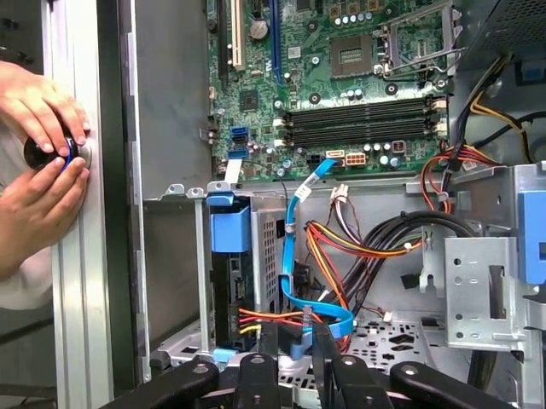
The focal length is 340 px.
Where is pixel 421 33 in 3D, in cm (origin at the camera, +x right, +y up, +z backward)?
(14.1, 16.8, -31.9)

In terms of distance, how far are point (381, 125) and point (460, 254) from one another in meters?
0.179

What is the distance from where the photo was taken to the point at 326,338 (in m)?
0.134

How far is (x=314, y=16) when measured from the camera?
349mm

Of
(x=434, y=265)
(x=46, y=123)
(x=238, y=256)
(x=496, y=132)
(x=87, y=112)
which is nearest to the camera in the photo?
(x=238, y=256)

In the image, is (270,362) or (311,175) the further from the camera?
(311,175)

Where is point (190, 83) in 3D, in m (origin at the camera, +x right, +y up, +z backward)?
(-0.087, 0.132, -0.355)

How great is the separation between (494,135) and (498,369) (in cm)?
20.9

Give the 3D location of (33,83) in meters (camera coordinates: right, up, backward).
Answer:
(-0.304, 0.159, -0.424)

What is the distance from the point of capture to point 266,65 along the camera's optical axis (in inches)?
14.39

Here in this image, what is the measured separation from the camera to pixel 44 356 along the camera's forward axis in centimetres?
163.8

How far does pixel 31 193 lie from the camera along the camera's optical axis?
0.415 metres

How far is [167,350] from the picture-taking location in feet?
0.812

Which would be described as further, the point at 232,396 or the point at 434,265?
the point at 434,265

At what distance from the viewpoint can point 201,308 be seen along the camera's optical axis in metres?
0.238

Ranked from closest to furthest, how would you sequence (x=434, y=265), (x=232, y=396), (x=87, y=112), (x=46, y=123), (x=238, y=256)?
(x=232, y=396)
(x=238, y=256)
(x=434, y=265)
(x=46, y=123)
(x=87, y=112)

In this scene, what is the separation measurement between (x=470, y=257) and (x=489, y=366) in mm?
68

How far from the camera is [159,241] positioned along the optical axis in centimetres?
29.0

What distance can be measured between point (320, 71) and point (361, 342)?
0.268 m

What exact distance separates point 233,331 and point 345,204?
18.5cm

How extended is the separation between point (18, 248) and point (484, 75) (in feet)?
1.933

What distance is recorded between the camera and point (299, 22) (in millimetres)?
354

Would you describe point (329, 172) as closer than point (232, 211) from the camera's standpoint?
No
